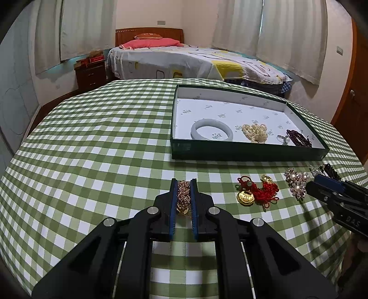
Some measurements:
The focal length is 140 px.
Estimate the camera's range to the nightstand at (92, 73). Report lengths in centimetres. Close to 145.8 centimetres.
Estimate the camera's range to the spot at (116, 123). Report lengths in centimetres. Close to 24.1 centimetres.
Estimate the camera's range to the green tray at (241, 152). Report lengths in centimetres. Close to 17.6 centimetres.
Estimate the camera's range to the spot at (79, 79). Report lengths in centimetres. Close to 137.9 centimetres.
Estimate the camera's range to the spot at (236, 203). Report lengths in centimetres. Close to 14.3 centimetres.
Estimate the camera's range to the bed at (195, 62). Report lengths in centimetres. Close to 56.9 centimetres.
